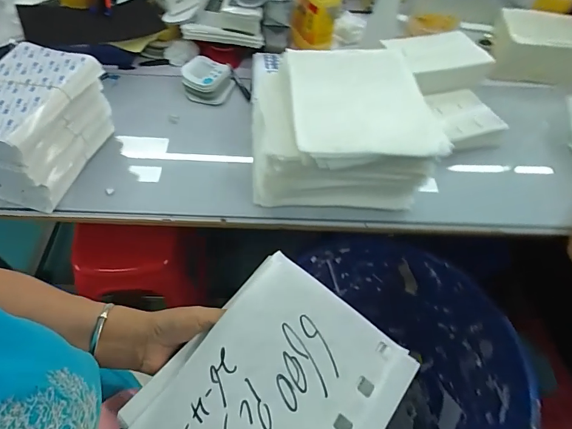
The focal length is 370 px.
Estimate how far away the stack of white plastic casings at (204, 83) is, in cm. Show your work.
Endpoints: (181, 81), (234, 81)
Real size: about 12.8 cm
Apparent size = 234 - 181 = 53 px
Distance from the camera = focal length * real size / apparent size = 370 * 12.8 / 53 = 89.4 cm
